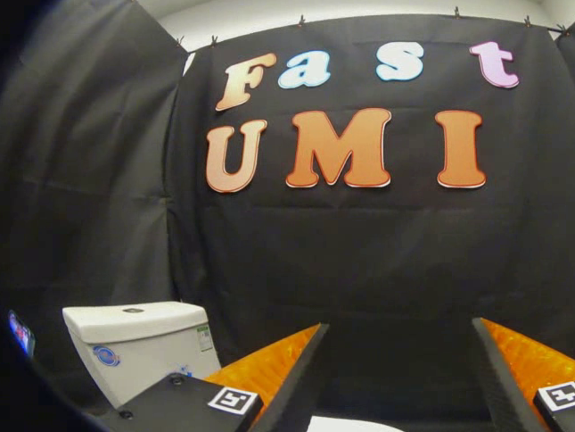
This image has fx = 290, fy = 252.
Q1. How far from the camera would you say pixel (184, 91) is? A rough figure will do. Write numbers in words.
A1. One hundred forty-six centimetres.

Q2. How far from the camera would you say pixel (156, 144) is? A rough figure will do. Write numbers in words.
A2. One hundred thirty-seven centimetres.

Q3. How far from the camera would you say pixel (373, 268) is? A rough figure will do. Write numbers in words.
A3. Ninety-five centimetres.

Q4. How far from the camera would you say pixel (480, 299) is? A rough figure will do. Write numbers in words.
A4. Seventy-eight centimetres.

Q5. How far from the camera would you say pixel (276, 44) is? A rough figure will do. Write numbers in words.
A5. One hundred thirty centimetres.

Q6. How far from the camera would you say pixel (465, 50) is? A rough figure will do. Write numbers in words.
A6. Eighty-eight centimetres.

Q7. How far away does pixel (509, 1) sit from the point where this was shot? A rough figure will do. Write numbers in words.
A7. Eighty-one centimetres.

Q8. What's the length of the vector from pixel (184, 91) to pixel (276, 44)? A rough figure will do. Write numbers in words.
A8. Fifty-eight centimetres.

